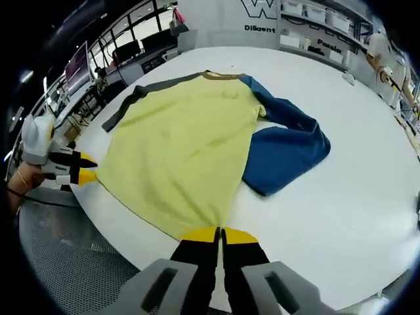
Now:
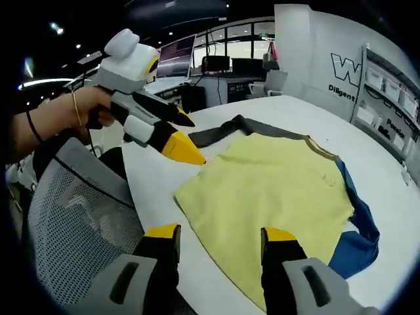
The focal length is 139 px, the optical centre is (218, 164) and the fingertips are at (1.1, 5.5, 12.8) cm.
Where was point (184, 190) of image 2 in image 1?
[101, 168]
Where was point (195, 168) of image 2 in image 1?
[105, 148]
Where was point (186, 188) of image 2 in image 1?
[102, 166]
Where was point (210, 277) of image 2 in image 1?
[133, 227]
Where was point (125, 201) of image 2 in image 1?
[73, 205]
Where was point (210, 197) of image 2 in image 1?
[117, 161]
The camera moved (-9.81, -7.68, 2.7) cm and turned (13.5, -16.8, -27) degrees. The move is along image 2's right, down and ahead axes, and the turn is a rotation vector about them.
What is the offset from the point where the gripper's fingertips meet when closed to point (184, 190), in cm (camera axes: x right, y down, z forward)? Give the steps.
Same point in image 1: (101, 168)
Lens distortion: too large to triangulate
Depth by eye: about 24.3 cm
Right of the camera: about -6.1 cm
Down from the camera: about 4.7 cm
From the fingertips = (right, down, depth) - fingertips = (-6.1, 4.7, 24.3) - (1.1, 5.5, 12.8) = (-7.2, -0.8, 11.5) cm
Between the fingers? no
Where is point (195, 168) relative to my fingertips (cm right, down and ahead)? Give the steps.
Same point in image 1: (105, 148)
Lens distortion: too large to triangulate
Depth by eye: about 29.0 cm
Right of the camera = (x - centre x) * depth / focal length = (195 - 218) * 29.0 / 139 = -4.8 cm
Down from the camera = (y - centre y) * depth / focal length = (168 - 164) * 29.0 / 139 = 0.8 cm
From the fingertips = (right, down, depth) - fingertips = (-4.8, 0.8, 29.0) - (1.1, 5.5, 12.8) = (-5.9, -4.7, 16.2) cm
Between the fingers? no
